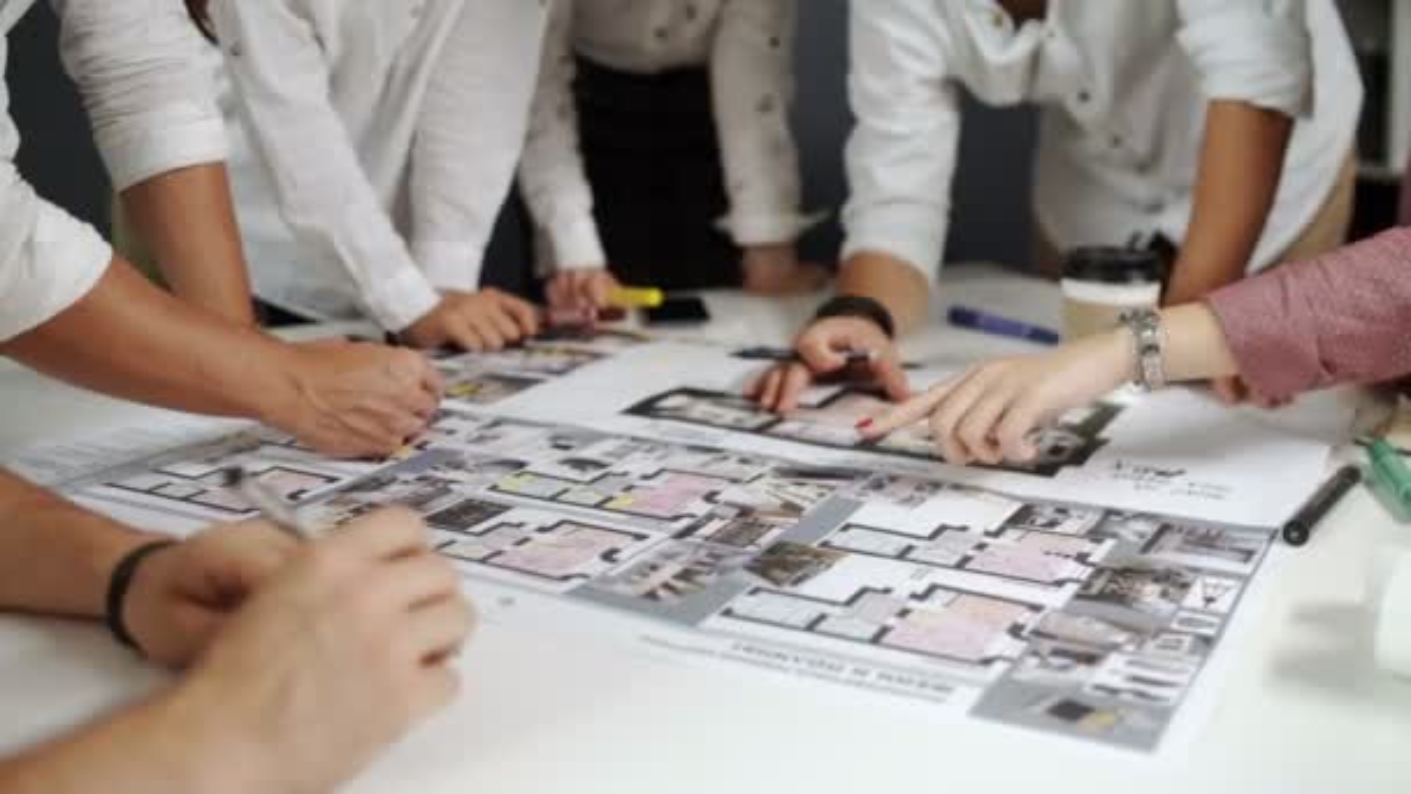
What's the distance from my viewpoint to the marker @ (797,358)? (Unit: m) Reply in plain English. Maybe 1.71 meters.
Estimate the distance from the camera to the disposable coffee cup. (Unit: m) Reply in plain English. Roughly 1.70 meters.
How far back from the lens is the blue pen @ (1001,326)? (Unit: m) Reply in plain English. It's about 1.89 meters away.
